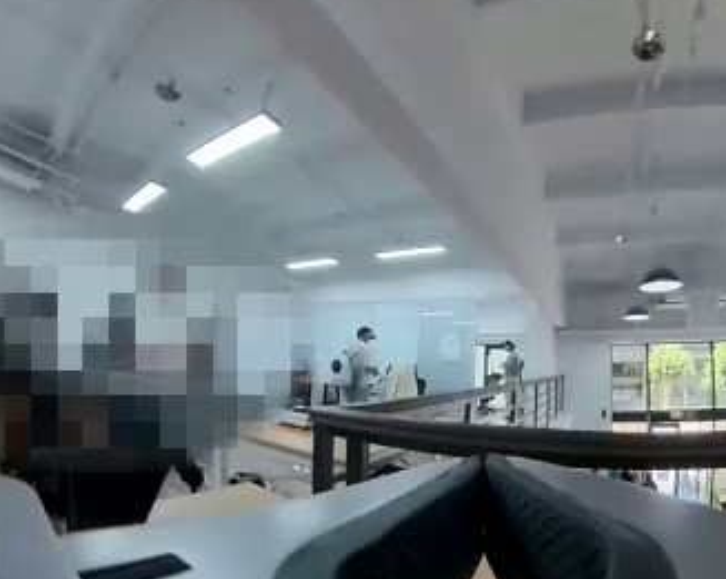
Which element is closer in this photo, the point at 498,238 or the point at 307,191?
the point at 498,238

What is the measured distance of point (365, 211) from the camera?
211.89 inches

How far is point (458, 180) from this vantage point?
69.15 inches

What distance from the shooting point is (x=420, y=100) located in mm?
1419

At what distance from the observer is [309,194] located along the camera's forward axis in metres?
5.13

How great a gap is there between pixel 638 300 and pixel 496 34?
5415mm

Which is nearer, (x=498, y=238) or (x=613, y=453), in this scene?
(x=613, y=453)

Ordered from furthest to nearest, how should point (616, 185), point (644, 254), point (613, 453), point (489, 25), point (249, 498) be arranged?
point (644, 254), point (616, 185), point (489, 25), point (249, 498), point (613, 453)

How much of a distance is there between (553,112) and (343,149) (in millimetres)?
2418

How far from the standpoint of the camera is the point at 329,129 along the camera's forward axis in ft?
12.03

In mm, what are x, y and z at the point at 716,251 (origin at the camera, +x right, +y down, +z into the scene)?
(5636, -691, 3442)

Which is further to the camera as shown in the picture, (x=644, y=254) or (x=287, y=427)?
(x=644, y=254)

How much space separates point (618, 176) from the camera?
326.1cm

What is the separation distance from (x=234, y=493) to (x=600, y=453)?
3.222 feet

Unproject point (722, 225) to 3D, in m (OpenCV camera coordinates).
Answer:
(5.122, -1.041, 2.986)

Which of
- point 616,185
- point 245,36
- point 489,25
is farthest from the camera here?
point 616,185

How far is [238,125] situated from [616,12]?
3.04 m

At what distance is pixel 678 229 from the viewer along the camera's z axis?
340.5 centimetres

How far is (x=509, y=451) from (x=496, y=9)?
9.377ft

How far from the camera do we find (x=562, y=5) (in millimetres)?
1715

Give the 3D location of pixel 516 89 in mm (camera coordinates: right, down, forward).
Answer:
(1328, -1955, 2695)

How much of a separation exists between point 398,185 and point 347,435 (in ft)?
13.14

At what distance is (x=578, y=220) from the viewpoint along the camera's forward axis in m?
4.25
